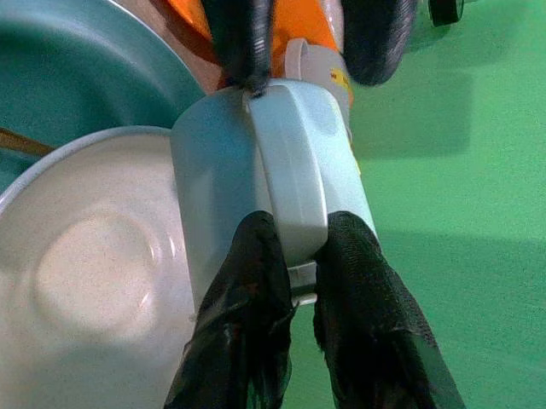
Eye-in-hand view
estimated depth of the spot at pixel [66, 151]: 11.6 cm.
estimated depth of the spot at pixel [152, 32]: 17.5 cm.
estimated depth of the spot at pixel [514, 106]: 30.7 cm.
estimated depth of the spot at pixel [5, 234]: 12.2 cm.
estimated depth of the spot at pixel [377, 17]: 7.9 cm.
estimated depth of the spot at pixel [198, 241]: 11.4 cm.
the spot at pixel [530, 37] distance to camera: 34.5 cm.
